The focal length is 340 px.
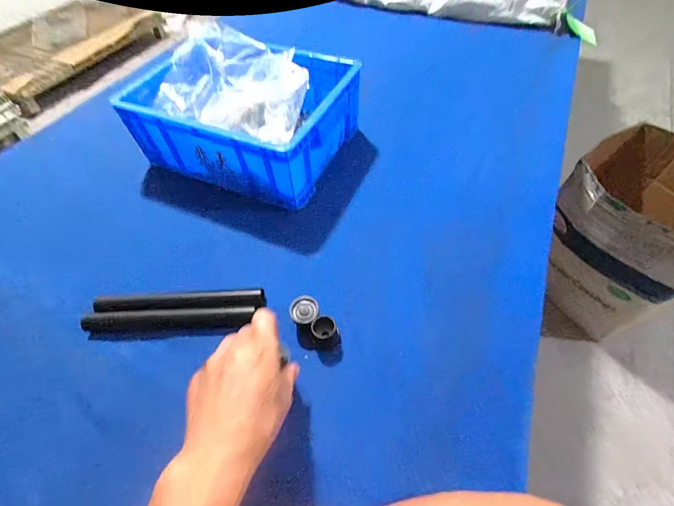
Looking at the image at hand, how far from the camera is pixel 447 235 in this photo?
0.506m

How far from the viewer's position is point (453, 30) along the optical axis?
900mm

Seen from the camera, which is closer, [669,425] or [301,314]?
[301,314]

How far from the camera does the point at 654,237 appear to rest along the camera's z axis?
0.758 metres

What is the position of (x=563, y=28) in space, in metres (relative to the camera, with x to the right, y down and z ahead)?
(0.520, -0.514, 0.784)

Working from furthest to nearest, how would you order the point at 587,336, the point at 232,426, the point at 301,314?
the point at 587,336 → the point at 301,314 → the point at 232,426

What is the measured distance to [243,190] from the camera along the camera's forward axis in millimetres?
573

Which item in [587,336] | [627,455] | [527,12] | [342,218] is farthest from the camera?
[587,336]

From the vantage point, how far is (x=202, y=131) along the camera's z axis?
1.681 feet

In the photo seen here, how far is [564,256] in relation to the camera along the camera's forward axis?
3.332 ft

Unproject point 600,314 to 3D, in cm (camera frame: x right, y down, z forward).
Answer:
(78.4, 18.4, 101.7)

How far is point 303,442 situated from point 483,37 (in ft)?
3.224

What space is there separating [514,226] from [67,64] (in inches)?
97.97

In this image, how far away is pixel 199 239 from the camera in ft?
1.911

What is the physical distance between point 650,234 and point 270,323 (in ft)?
2.907

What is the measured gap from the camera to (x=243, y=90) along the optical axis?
0.636 meters

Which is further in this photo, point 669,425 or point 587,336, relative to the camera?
point 587,336

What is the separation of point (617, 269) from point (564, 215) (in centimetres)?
19.3

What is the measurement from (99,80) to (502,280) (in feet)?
8.106

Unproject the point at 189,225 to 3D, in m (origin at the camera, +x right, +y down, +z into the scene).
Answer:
(-0.255, -0.047, 0.589)

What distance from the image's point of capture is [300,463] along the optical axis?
350mm

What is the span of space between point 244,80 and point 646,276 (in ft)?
3.394

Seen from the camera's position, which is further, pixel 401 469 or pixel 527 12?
pixel 527 12
